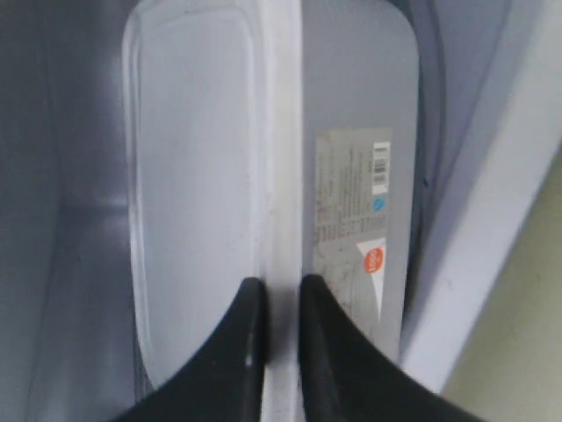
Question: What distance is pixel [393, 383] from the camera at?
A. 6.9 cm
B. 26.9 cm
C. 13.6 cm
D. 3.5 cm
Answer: A

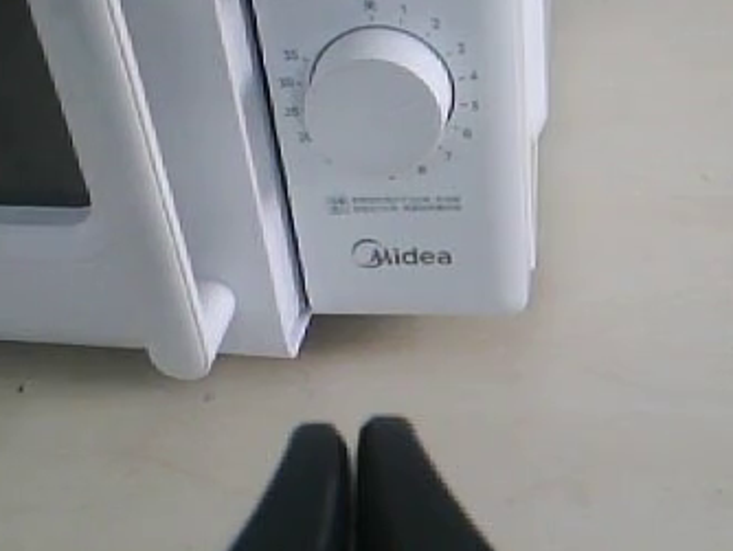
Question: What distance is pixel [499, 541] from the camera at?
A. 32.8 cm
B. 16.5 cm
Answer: A

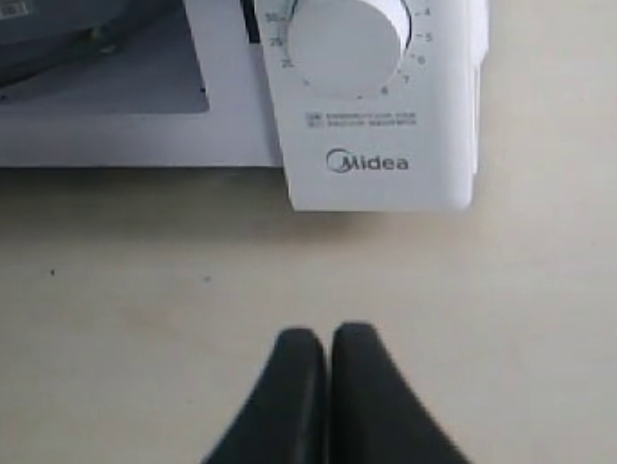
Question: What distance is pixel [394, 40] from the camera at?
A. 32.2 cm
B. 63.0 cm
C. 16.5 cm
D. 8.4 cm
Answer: A

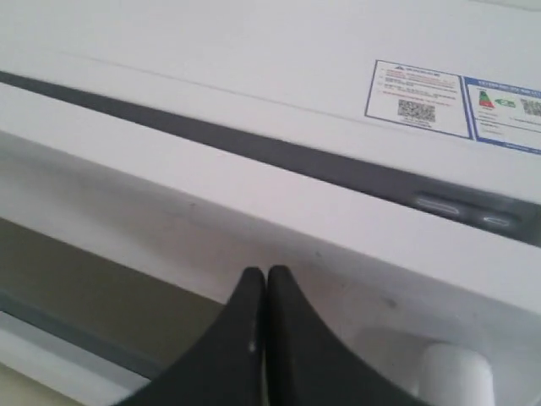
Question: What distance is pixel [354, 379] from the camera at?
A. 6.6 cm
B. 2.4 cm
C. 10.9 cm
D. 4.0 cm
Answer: A

